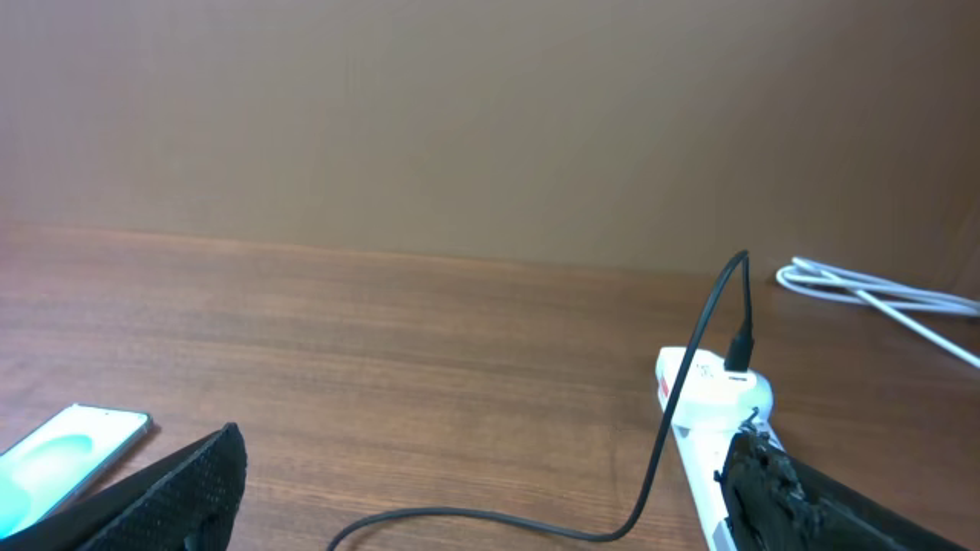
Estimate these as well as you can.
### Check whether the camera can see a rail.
no

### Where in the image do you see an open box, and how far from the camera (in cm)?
no open box in this image

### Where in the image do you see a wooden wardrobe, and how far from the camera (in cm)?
not found

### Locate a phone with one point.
(62,461)

